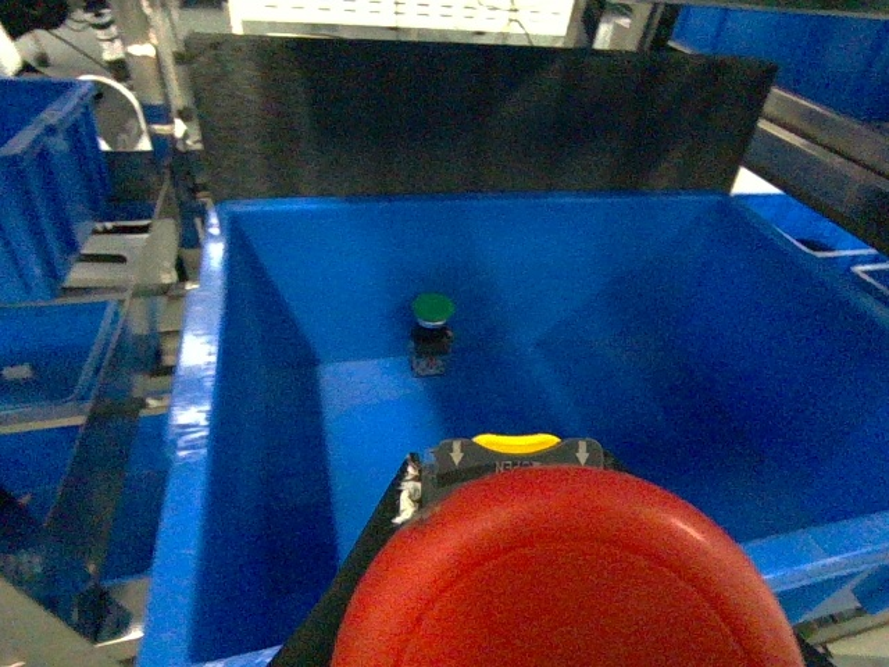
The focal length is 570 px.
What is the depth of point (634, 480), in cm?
8.7
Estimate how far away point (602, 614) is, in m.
0.07
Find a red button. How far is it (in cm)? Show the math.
Location: (556, 591)
Endpoints: (370, 566), (753, 566)
Size in pixels = 753 - 370 = 383 px
True size ~ 4.6 cm
Depth = focal length * true size / size in pixels = 570 * 4.6 / 383 = 6.8 cm
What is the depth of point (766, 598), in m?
0.06
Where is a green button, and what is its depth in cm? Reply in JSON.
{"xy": [432, 317], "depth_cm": 49.1}
